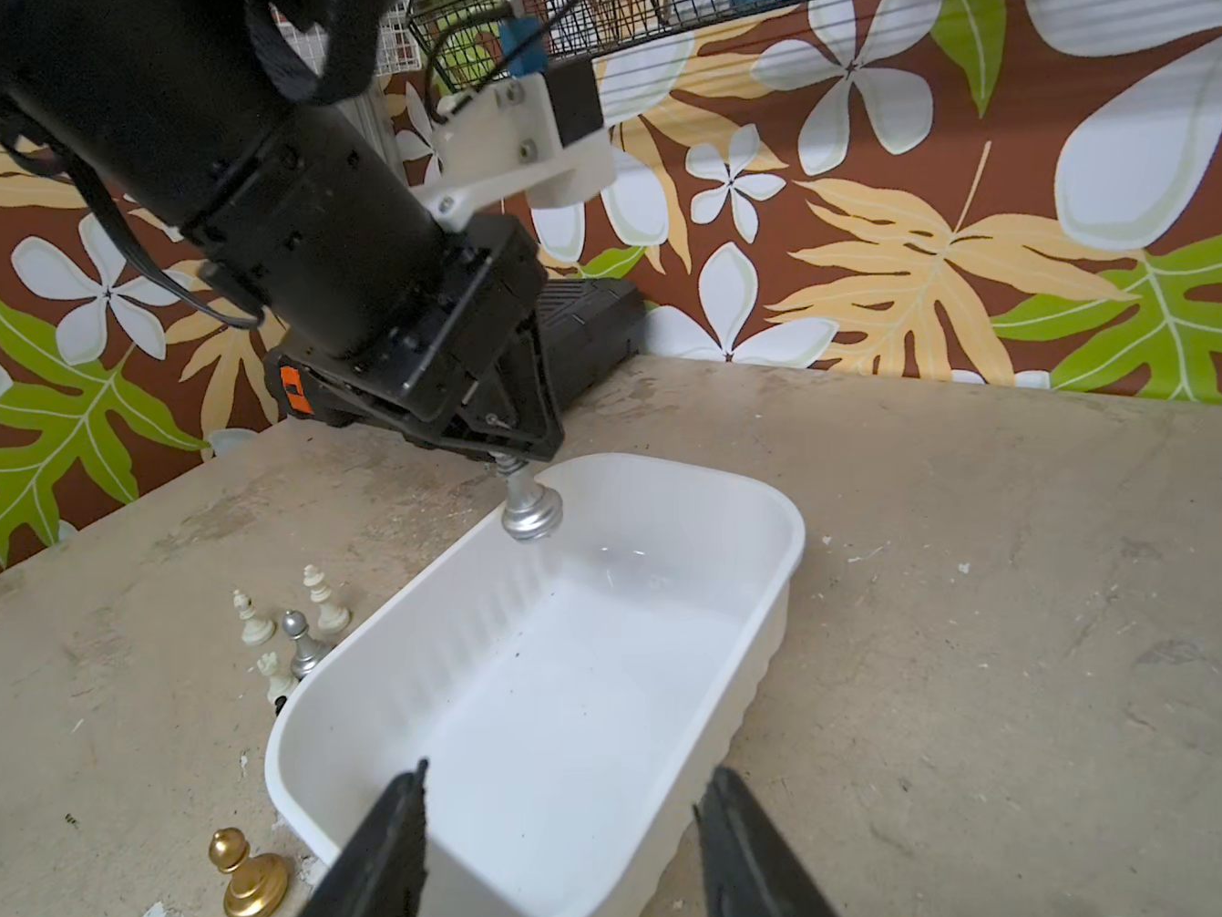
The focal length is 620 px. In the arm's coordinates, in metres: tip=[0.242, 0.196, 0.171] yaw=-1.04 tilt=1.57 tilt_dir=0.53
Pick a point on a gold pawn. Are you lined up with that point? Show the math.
Gold pawn: pixel (256, 875)
Spot straight below the gripper: below the picture
Gap right in the picture: about -0.159 m
Gap up in the picture: about 0.092 m
Picture right, in the arm's axes = (cos(yaw), sin(yaw)) = (cos(-1.04), sin(-1.04)) = (0.506, -0.862)
Picture up, in the arm's axes = (-sin(yaw), cos(yaw)) = (0.862, 0.506)
Move = gap right * picture right + gap up * picture up = -0.159 * (0.506, -0.862) + 0.092 * (0.862, 0.506) = (-0.001, 0.184) m
Target = tip + move = (0.242, 0.196) + (-0.001, 0.184) = (0.241, 0.380) m
Length of the move = sqrt((-0.001)^2 + 0.184^2) = 0.184 m
Lined up (within 0.02 m)? 0.184 >= 0.02, so no
